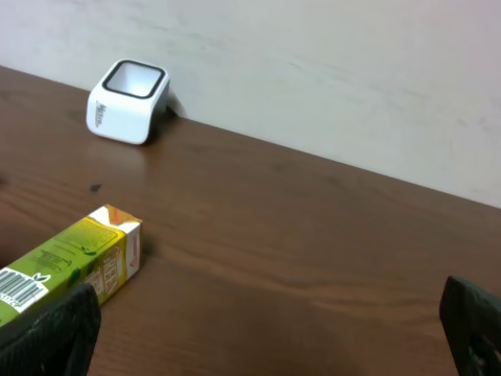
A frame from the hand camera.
With the camera's rightward direction counted as positive, is the sideways correction the gripper needs to line up with the green packet seen at (90, 255) positive or negative? Answer: negative
A vertical partition drawn in the image halfway between the green packet seen at (90, 255) and the barcode seen at (10, 286) splits the picture in two. Which part holds the green packet seen at (90, 255): right or left? Answer: right
